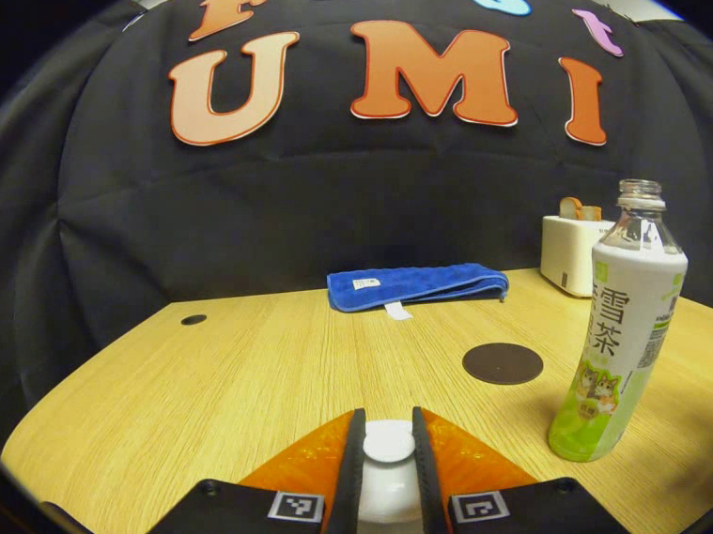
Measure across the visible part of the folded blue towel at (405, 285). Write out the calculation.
True span: about 35.2 cm
Endpoints: (329, 292), (506, 278)
Span in the image = sqrt((506 - 329)^2 + (292 - 278)^2) = 178 px
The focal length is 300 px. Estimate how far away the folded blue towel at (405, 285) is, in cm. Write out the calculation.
Depth = focal length * true span / span in the image = 300 * 35.2 / 178 = 59.3 cm
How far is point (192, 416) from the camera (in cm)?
24.4
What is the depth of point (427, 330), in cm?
44.7
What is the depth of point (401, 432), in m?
0.120
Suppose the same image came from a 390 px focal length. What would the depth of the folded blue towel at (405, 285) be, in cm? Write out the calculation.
Depth = focal length * true span / span in the image = 390 * 35.2 / 178 = 77.1 cm
